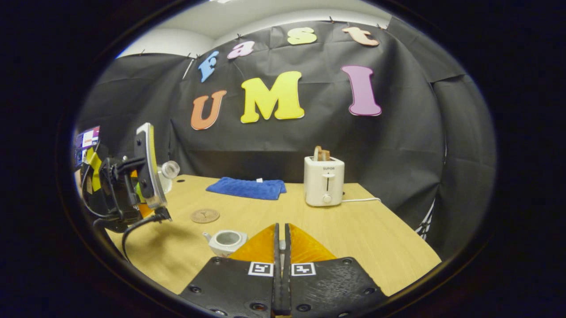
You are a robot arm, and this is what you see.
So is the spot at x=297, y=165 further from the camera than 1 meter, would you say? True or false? False.
